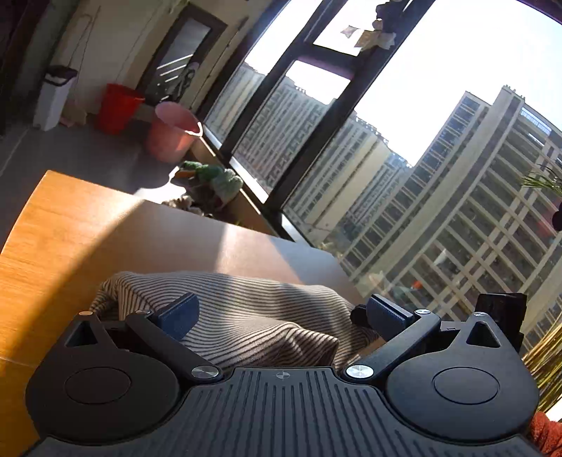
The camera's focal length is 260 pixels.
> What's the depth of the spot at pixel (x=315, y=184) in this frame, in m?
I'd estimate 1.38 metres.
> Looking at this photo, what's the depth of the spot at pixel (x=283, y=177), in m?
Looks like 1.42 metres.
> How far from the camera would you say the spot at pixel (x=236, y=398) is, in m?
The camera is 0.05 metres from the spot at pixel (x=236, y=398).
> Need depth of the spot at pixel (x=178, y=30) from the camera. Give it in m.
Around 1.54 metres.
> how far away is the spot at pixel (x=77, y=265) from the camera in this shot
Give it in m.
Roughly 0.20 metres from the viewpoint.
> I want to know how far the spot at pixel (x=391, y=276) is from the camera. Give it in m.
That's 1.08 metres.
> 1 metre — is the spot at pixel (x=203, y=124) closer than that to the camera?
no
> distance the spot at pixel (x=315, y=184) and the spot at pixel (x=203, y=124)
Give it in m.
Straight line: 1.41 metres.
